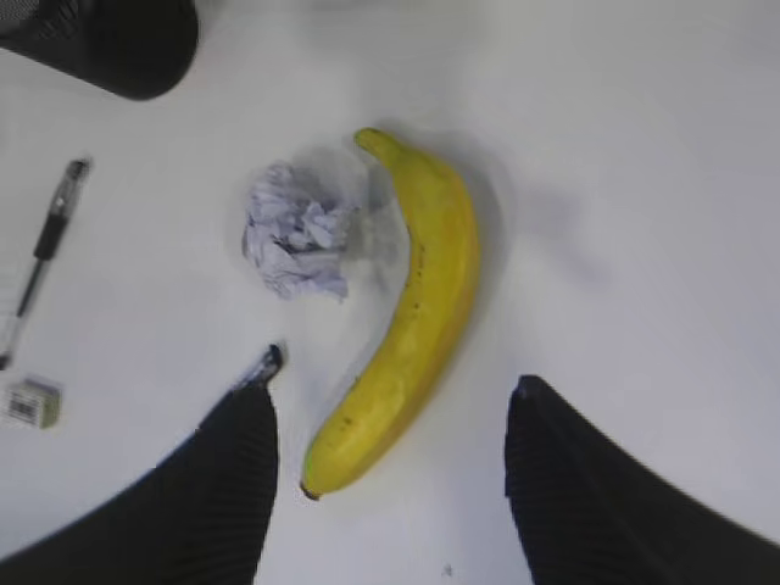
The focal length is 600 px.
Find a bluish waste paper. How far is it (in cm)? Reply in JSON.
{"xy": [299, 222], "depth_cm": 30.5}
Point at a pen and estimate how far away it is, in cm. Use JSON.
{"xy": [66, 195], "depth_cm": 38.9}
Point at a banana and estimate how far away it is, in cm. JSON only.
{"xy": [385, 399], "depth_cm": 28.9}
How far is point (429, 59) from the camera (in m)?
0.32
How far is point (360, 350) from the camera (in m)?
0.33
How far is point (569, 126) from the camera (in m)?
0.30
